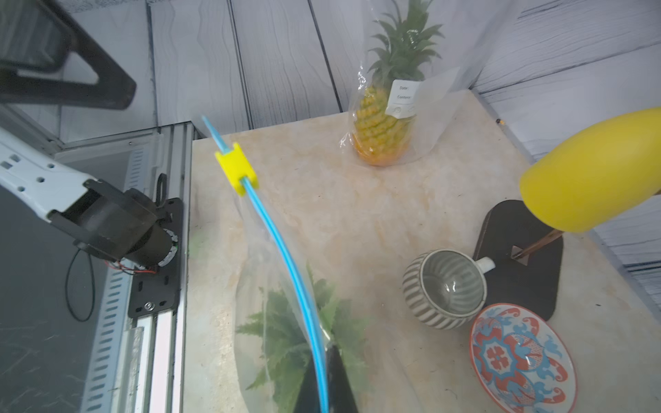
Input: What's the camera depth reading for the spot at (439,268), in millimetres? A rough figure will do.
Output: 343 millimetres
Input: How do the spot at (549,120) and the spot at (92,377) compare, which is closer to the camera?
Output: The spot at (92,377)
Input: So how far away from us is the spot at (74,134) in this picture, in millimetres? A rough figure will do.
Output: 511 millimetres
